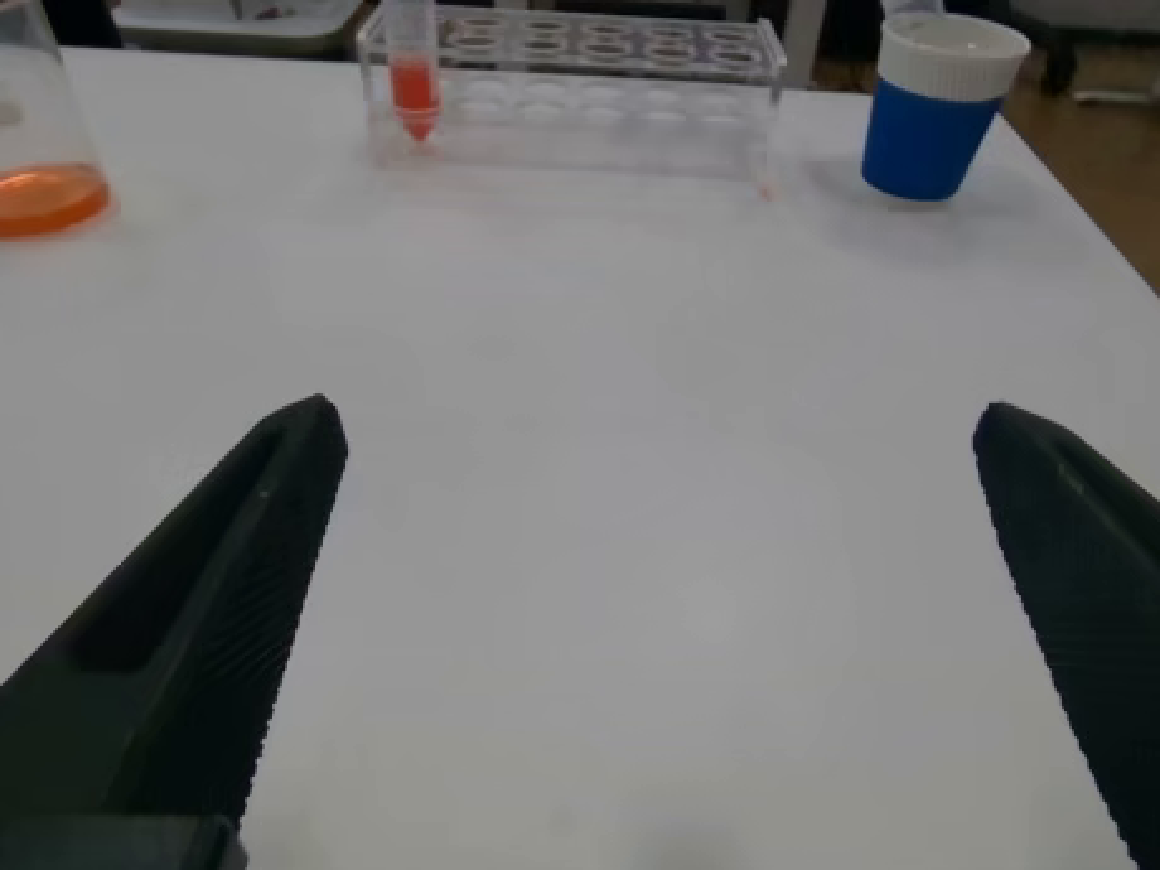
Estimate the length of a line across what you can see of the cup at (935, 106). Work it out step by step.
True size ≈ 6.5 cm
Edge pixels: (872, 97), (992, 115)
Apparent size = √((992 − 872)² + (115 − 97)²) = 121 px
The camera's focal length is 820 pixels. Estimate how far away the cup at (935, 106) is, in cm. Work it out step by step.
Depth = focal length × true size / apparent size = 820 × 6.5 / 121 = 44.0 cm
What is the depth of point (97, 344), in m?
0.359
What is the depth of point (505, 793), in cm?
22.7
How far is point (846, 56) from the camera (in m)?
2.944
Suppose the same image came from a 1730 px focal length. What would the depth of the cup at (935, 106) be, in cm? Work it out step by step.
Depth = focal length × true size / apparent size = 1730 × 6.5 / 121 = 92.9 cm
